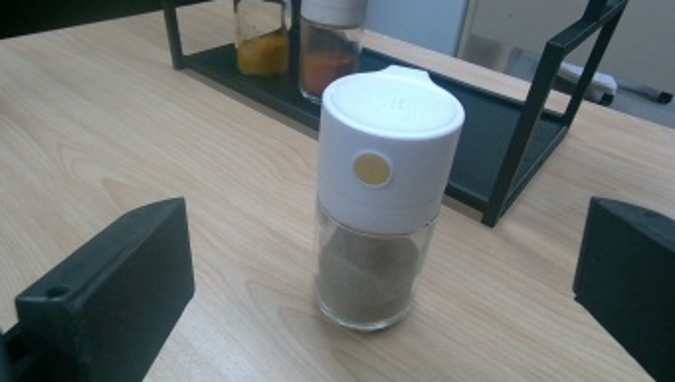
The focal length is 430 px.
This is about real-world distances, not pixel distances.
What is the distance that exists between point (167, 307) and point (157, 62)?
1.877 feet

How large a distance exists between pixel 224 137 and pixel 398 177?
29.5 centimetres

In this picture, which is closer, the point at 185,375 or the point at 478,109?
the point at 185,375

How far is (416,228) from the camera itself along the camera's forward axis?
0.21 meters

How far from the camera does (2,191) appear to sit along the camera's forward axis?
0.35 metres

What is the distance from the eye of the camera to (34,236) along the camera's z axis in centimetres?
31.3

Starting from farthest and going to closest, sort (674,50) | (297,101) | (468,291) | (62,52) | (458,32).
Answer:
(458,32) > (674,50) > (62,52) > (297,101) > (468,291)

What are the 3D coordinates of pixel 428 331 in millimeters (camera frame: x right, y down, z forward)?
(58, 89, 272)

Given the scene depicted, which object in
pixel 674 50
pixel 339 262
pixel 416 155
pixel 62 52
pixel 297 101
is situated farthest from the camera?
pixel 674 50

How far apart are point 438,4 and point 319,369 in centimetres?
183.3

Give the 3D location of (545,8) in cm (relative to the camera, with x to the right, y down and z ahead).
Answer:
(75.8, -66.5, 153.9)

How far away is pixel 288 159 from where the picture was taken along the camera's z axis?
1.364ft

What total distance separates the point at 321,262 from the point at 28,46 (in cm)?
59.3

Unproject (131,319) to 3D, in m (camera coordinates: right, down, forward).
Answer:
(-0.034, 0.021, 0.072)

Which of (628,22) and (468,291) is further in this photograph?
(628,22)

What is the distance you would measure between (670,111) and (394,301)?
242.9cm

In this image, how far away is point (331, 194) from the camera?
8.15 inches

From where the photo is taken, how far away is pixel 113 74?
540 millimetres

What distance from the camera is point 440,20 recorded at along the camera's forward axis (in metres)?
1.82

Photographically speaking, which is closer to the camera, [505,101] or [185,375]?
[185,375]

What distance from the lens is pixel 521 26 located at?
63.98 inches

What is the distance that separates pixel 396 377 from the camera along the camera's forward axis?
0.25m

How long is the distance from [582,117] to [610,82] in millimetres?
1825
